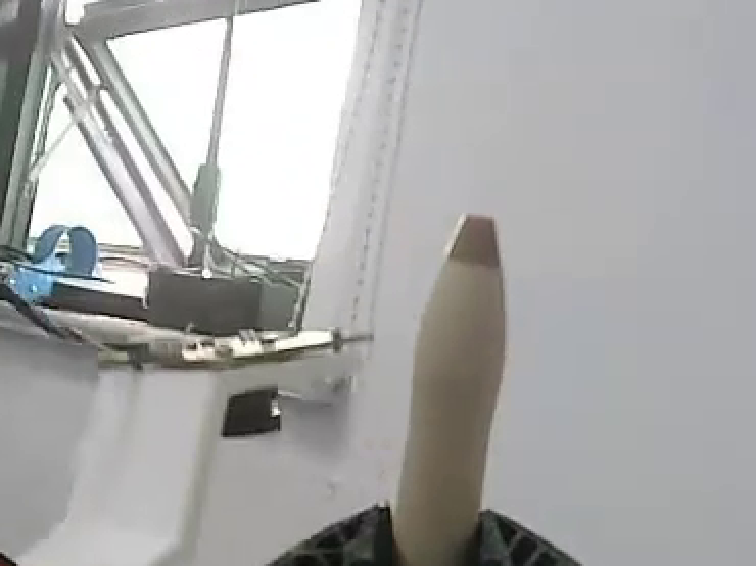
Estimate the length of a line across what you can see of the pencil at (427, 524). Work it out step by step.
Physical size ≈ 1.1 cm
Edges: (390, 519), (473, 532)
Size in the image = √((473 − 390)² + (532 − 519)²) = 84 px
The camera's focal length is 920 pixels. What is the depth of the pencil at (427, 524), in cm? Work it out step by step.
Distance = focal length × physical size ÷ size in the image = 920 × 1.1 ÷ 84 = 12.0 cm
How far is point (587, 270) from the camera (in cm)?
64.5
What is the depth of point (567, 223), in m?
0.659
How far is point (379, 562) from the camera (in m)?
0.119
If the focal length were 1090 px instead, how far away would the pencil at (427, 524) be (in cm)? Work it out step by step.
Distance = focal length × physical size ÷ size in the image = 1090 × 1.1 ÷ 84 = 14.3 cm
